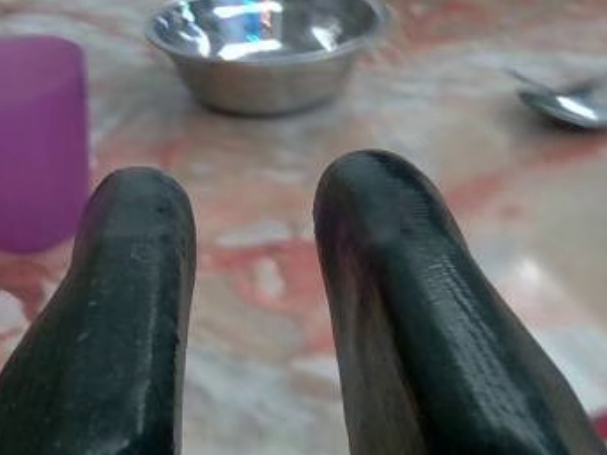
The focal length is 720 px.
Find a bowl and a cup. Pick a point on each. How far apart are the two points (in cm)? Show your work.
Bowl: at (285, 38), depth ~ 48.4 cm
Cup: at (2, 146), depth ~ 29.5 cm
Offset in the image plane ~ 15.8 cm
Depth offset = 48.4 - 29.5 = 18.9 cm
Distance = sqrt(offset in the image plane**2 + depth offset**2) = sqrt(15.8**2 + 18.9**2) = 24.6 cm
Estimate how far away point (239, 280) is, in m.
0.31
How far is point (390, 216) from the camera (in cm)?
8.1
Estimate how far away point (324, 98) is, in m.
0.44
